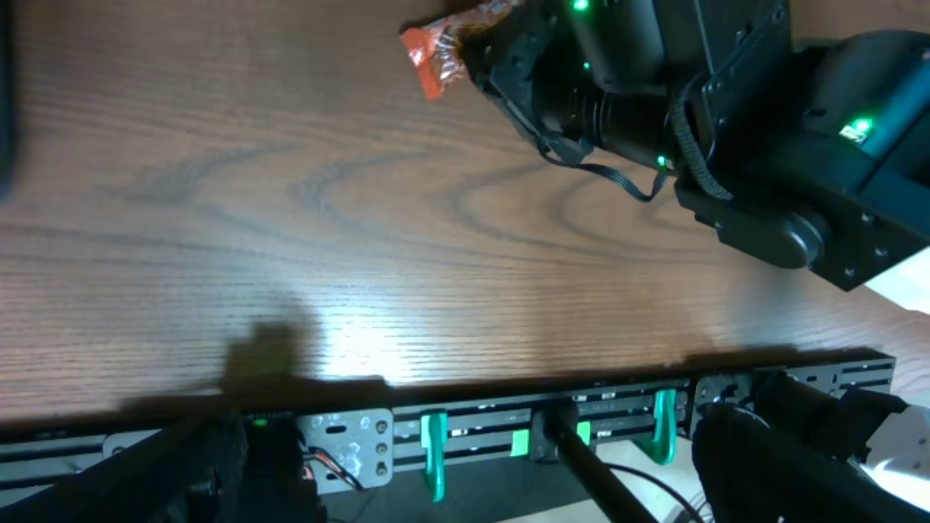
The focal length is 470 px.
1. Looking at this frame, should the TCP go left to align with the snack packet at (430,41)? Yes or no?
Yes.
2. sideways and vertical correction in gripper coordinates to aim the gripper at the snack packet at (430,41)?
0.029 metres left; 0.066 metres up.
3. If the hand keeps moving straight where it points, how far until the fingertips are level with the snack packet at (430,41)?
0.323 metres.
